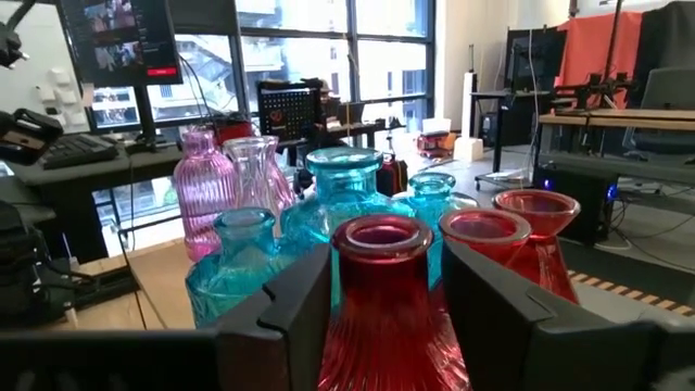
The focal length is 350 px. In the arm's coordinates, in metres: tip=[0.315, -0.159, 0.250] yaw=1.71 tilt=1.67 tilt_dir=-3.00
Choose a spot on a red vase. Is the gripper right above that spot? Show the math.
Red vase: at (392, 352)
Going straight down, the gripper lands at: (388, 256)
Error right in the picture ~ -0.001 m
Error up in the picture ~ -0.017 m
Picture right, in the arm's axes = (cos(yaw), sin(yaw)) = (cos(1.71), sin(1.71)) = (-0.139, 0.990)
Picture up, in the arm's axes = (-sin(yaw), cos(yaw)) = (-0.990, -0.139)
Move = error right * picture right + error up * picture up = -0.001 * (-0.139, 0.990) + (-0.017) * (-0.990, -0.139) = (0.017, 0.001) m
Goal = tip + move = (0.315, -0.159) + (0.017, 0.001) = (0.332, -0.158) m
Distance to move = sqrt(0.017**2 + 0.001**2) = 0.017 m
Lined up (within 0.02 m)? 0.017 < 0.02, so yes
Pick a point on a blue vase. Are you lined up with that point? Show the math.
Blue vase: at (232, 272)
Going straight down, the gripper lands at: (388, 256)
Error right in the picture ~ -0.071 m
Error up in the picture ~ 0.051 m (as if seen from straight overhead; perspective puts the point's pixel below the landing spot)
Picture right, in the arm's axes = (cos(yaw), sin(yaw)) = (cos(1.71), sin(1.71)) = (-0.139, 0.990)
Picture up, in the arm's axes = (-sin(yaw), cos(yaw)) = (-0.990, -0.139)
Move = error right * picture right + error up * picture up = -0.071 * (-0.139, 0.990) + 0.051 * (-0.990, -0.139) = (-0.041, -0.077) m
Goal = tip + move = (0.315, -0.159) + (-0.041, -0.077) = (0.274, -0.236) m
Distance to move = sqrt((-0.041)**2 + (-0.077)**2) = 0.087 m
Lined up (within 0.02 m)? 0.087 >= 0.02, so no
